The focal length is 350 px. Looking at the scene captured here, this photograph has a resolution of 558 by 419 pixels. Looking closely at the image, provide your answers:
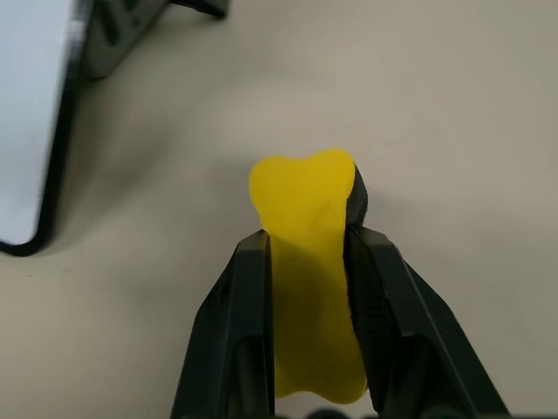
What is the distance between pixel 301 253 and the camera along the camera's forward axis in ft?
0.301

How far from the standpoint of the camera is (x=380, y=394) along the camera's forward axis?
69 mm

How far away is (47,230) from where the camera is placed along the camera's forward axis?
134 mm

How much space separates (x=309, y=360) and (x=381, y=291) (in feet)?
0.106

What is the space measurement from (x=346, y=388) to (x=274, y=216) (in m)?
0.048

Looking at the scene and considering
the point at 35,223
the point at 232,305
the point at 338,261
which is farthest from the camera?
the point at 35,223

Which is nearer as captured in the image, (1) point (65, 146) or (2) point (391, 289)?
(2) point (391, 289)

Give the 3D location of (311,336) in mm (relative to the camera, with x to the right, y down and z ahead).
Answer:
(9, 33, 88)

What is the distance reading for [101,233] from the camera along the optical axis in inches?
5.50

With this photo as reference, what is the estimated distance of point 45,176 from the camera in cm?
12.3

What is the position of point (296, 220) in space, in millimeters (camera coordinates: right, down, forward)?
(6, 3, 95)

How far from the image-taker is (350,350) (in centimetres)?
8.6

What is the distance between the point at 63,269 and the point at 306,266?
10.1 cm

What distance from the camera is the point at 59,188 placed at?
128 millimetres

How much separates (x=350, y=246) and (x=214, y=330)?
0.042 meters

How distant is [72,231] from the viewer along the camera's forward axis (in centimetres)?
14.0

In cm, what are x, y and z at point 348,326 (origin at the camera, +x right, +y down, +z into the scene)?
(1.9, 3.0, 8.7)

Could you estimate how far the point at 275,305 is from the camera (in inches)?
3.54

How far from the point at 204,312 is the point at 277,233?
1.34 inches

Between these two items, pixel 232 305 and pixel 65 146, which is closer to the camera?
pixel 232 305

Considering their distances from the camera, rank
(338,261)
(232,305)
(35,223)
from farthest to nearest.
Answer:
(35,223) > (338,261) > (232,305)

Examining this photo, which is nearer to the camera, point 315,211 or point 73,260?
point 315,211

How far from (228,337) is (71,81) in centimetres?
10.3
